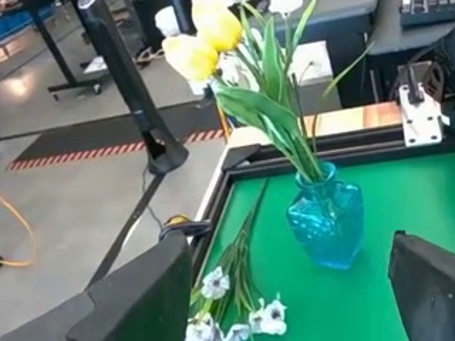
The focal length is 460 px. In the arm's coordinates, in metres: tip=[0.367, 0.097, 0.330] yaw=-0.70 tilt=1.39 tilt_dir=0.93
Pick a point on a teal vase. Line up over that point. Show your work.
Teal vase: at (327, 220)
Going straight down, the gripper lands: below the image
Error right in the image ~ -0.004 m
Error up in the image ~ 0.310 m
Image right, in the arm's axes = (cos(yaw), sin(yaw)) = (cos(-0.70), sin(-0.70)) = (0.765, -0.644)
Image up, in the arm's axes = (-sin(yaw), cos(yaw)) = (0.644, 0.765)
Move = error right * image right + error up * image up = -0.004 * (0.765, -0.644) + 0.310 * (0.644, 0.765) = (0.197, 0.240) m
Goal = tip + move = (0.367, 0.097) + (0.197, 0.240) = (0.564, 0.337) m
Distance to move = sqrt(0.197**2 + 0.240**2) = 0.310 m
Lined up already (within 0.02 m)? 0.310 >= 0.02, so no
